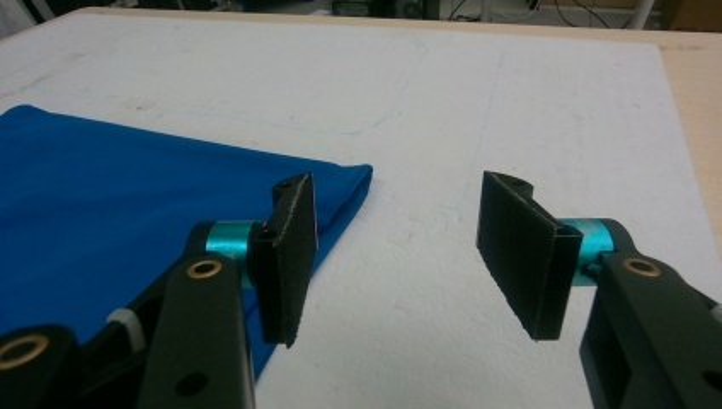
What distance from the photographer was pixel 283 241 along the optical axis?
79mm

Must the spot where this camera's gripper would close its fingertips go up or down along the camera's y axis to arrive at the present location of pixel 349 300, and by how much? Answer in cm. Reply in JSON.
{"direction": "down", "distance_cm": 3.8}

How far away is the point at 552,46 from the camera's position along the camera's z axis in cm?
34.4

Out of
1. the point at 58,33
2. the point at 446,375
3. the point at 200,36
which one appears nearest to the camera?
the point at 446,375

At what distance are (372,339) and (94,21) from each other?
2.140 ft

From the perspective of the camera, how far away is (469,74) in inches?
12.68

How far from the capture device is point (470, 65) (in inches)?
13.06

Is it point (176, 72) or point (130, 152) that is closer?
point (130, 152)

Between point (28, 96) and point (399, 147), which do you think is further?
point (28, 96)

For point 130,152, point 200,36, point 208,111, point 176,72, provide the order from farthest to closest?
point 200,36, point 176,72, point 208,111, point 130,152

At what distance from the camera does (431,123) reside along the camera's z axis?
0.27m

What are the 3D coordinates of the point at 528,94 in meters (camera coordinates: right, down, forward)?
(0.133, -0.087, 0.290)

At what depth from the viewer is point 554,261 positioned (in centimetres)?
7.6

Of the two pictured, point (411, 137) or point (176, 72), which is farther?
point (176, 72)

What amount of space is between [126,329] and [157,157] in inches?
9.10

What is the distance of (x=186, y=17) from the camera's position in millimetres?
513

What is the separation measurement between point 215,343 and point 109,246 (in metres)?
0.20

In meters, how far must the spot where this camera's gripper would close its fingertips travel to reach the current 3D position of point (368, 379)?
0.07

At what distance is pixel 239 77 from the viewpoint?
0.36 meters

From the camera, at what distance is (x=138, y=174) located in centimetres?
25.6

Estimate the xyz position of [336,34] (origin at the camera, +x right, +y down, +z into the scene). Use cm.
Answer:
(-2.6, -18.9, 40.8)

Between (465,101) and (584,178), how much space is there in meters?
0.11

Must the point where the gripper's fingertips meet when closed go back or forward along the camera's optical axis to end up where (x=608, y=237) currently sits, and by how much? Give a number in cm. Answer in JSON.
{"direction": "back", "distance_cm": 3.2}

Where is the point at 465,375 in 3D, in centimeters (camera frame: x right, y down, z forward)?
(4.3, 6.9, 14.9)

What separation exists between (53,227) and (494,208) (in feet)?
0.86

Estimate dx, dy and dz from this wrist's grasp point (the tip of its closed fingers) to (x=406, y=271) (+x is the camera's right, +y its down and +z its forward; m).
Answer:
(0.014, 0.025, 0.074)

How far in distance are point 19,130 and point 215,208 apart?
234 mm
